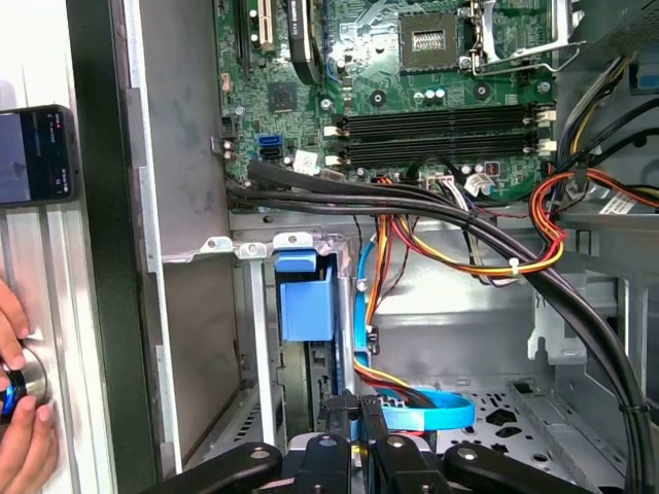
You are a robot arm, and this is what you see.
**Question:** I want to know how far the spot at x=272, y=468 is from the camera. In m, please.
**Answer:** 0.100m

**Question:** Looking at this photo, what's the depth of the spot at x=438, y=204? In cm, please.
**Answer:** 24.5cm

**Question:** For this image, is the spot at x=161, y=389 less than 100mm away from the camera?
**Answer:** no

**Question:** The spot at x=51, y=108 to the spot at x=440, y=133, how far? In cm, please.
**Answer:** 31.3cm

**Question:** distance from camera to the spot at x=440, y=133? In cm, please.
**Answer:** 29.9cm

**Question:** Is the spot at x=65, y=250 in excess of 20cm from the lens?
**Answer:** yes

